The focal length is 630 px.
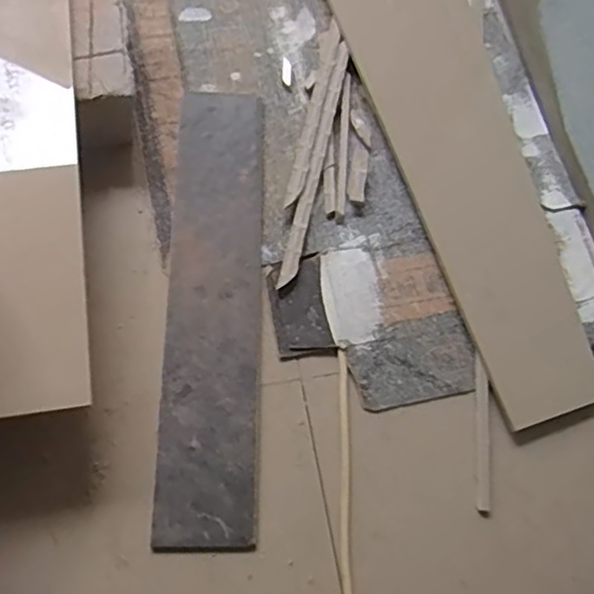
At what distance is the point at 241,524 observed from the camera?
46.9 cm

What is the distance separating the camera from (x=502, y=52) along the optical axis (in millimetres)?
644

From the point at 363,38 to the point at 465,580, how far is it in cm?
84.1

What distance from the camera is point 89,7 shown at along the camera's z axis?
53.7cm

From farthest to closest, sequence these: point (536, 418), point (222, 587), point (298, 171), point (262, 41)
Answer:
point (262, 41), point (298, 171), point (536, 418), point (222, 587)

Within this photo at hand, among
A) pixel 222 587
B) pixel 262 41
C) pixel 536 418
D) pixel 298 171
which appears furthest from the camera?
pixel 262 41

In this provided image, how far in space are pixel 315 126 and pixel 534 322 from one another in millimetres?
263

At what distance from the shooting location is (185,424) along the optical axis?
48.9cm

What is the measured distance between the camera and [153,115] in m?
0.588

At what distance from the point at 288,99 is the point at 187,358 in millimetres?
272

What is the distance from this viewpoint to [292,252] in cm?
54.0

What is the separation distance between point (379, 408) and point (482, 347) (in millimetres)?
104

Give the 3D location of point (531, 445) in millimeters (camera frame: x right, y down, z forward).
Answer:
(192, 121, 515)

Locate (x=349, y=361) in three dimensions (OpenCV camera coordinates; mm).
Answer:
(44, 54, 522)

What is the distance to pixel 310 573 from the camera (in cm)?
46.8

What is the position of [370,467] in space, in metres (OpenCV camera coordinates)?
(0.058, 0.135, 0.498)

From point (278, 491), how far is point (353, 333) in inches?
5.53

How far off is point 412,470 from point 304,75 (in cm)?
38.0

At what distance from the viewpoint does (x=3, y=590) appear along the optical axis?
0.442 metres

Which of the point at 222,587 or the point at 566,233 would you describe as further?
the point at 566,233

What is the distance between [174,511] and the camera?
0.468 meters

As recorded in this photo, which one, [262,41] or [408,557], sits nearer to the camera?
[408,557]
